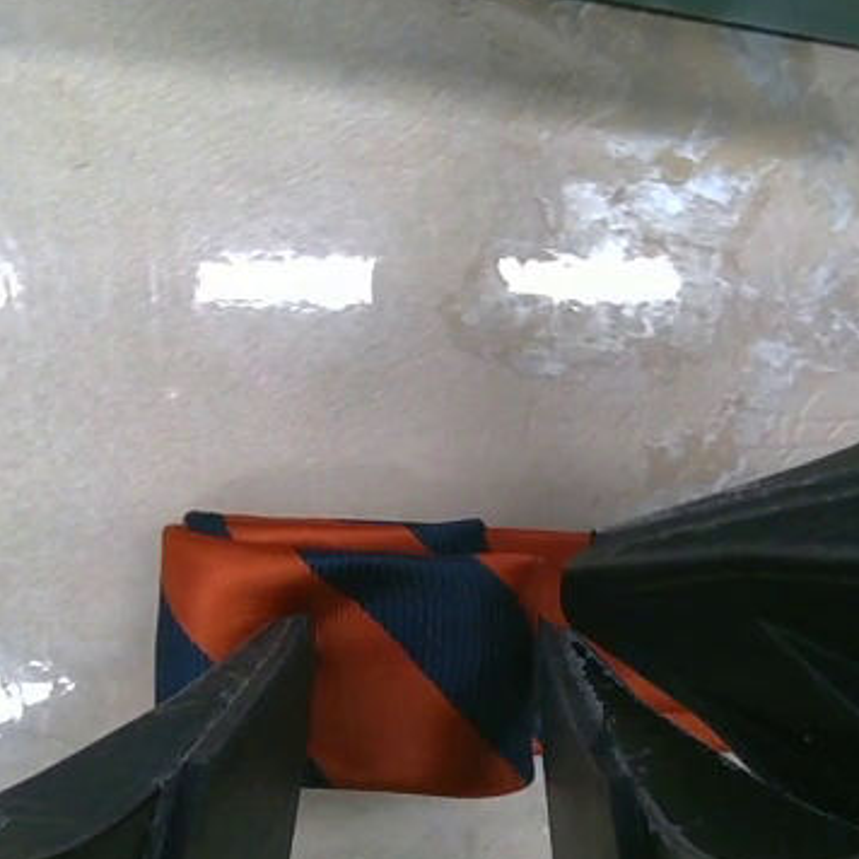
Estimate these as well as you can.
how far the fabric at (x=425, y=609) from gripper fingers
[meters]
0.007
